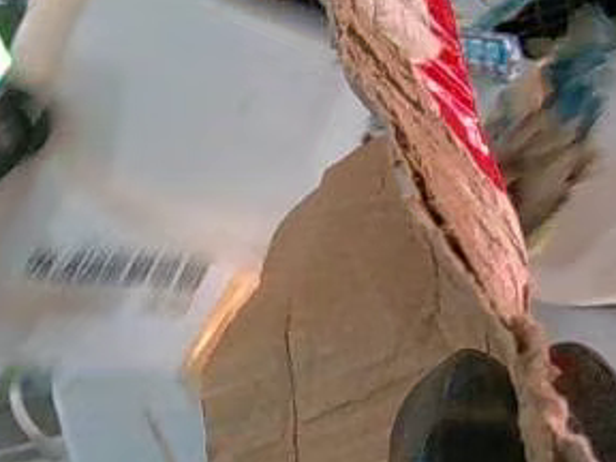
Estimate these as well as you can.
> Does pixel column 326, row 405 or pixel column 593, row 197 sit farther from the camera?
pixel column 593, row 197
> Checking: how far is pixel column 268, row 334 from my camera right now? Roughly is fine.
18 cm
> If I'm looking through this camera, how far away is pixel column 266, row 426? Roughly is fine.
16 cm
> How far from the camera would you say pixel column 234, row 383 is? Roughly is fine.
18 cm
